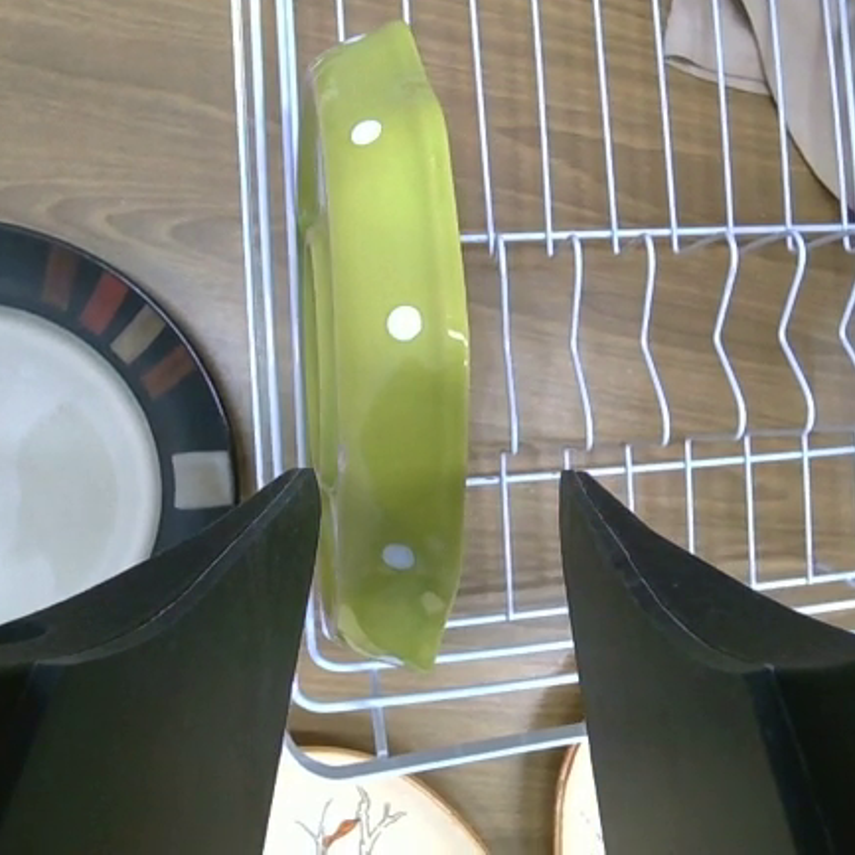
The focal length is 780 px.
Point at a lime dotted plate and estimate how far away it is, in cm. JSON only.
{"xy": [386, 480], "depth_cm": 16.2}
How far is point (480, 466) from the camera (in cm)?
36.4
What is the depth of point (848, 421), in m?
0.405
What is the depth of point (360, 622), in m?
0.180
